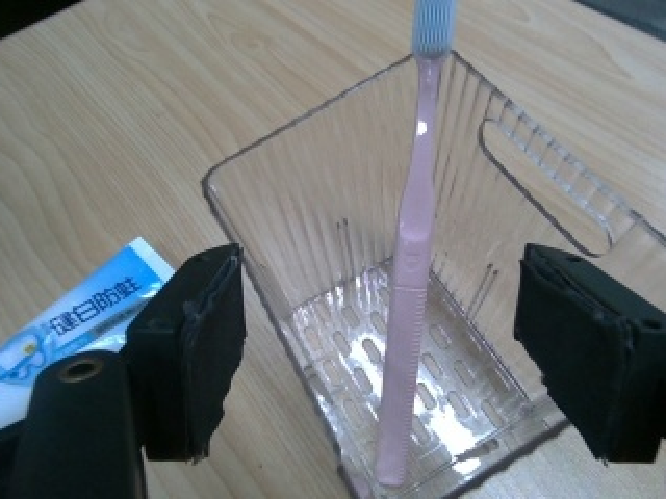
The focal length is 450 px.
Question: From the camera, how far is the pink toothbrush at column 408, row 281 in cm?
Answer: 15.1

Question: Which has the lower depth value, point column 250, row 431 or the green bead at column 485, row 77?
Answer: Not found.

